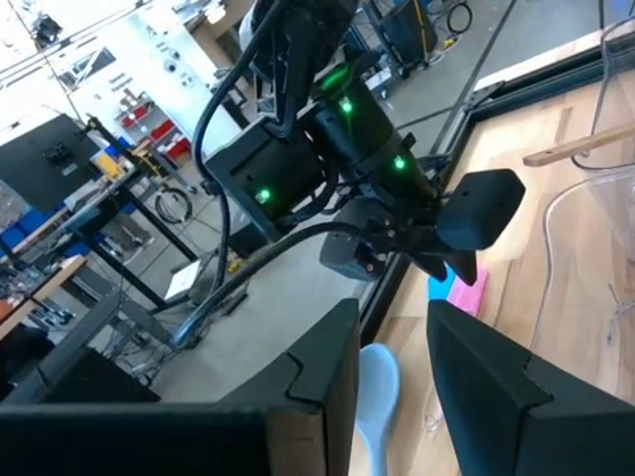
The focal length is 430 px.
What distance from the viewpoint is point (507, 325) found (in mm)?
351

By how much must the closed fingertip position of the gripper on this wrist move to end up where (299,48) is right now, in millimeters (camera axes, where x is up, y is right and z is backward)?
(140, -31, -165)

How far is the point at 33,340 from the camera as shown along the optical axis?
121.39 inches

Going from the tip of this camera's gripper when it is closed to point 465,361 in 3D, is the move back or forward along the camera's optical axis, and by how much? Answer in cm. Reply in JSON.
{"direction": "back", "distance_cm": 3.2}

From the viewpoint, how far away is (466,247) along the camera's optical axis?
11.47 inches

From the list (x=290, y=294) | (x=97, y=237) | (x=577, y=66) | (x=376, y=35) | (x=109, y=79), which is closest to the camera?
(x=577, y=66)

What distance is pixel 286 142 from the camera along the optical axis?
1.014ft

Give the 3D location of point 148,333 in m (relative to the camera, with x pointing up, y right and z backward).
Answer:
(-0.643, -1.121, -2.965)

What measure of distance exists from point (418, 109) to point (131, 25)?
357.5cm

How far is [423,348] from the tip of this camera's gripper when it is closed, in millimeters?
305

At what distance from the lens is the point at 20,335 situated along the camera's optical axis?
3023 millimetres

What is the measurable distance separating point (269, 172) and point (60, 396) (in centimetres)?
242.2

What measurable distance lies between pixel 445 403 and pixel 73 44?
5.830 m

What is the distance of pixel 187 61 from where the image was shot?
5.278 meters

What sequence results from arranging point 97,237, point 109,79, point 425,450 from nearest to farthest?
point 425,450 < point 97,237 < point 109,79

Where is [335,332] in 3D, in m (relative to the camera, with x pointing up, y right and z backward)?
(-0.018, 0.004, -0.084)

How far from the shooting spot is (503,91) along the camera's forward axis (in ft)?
2.195

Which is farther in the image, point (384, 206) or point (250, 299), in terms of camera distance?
point (250, 299)

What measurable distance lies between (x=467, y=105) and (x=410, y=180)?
1.474 ft

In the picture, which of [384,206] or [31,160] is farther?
[31,160]

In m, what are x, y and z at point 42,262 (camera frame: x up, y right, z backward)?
(-0.152, -1.692, -2.795)

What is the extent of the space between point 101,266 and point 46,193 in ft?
2.176

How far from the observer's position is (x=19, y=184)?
8.613ft

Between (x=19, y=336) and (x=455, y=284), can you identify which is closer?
(x=455, y=284)

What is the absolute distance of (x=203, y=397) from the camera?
7.453ft

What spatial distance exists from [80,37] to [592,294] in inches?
225.56

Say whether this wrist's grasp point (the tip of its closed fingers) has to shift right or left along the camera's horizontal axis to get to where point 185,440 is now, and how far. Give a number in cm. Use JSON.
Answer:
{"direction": "left", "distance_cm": 3.1}
